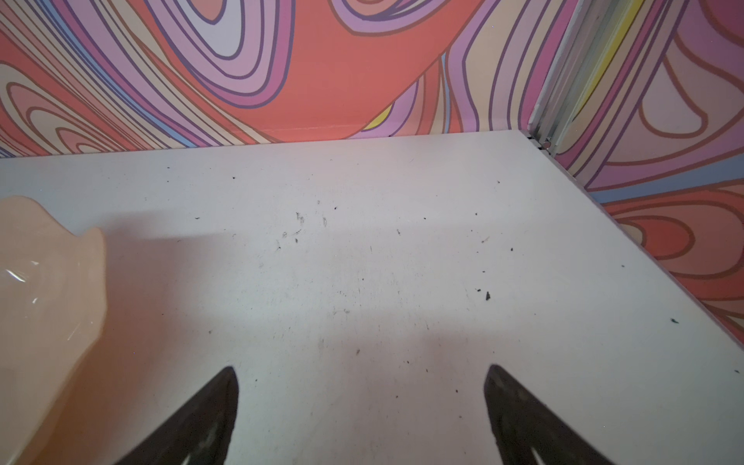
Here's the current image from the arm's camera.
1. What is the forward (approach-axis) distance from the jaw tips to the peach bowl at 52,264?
The axial distance from the jaws to the peach bowl at 52,264 is 3.7 inches.
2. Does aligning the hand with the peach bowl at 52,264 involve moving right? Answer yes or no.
No.
